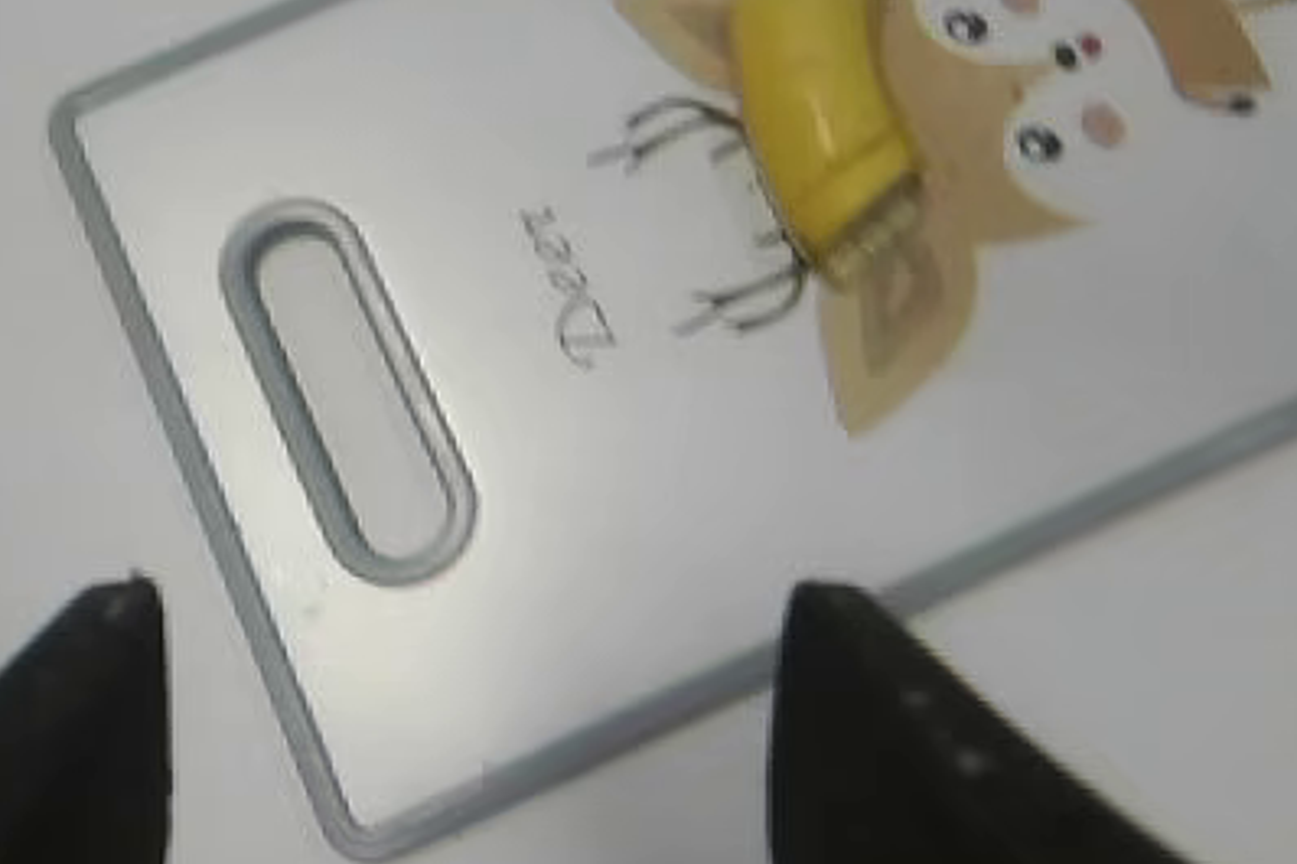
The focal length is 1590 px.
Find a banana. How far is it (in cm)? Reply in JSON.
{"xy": [832, 148], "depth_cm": 39.3}
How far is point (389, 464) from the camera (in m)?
0.410
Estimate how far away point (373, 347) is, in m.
0.418
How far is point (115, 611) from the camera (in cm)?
11.0
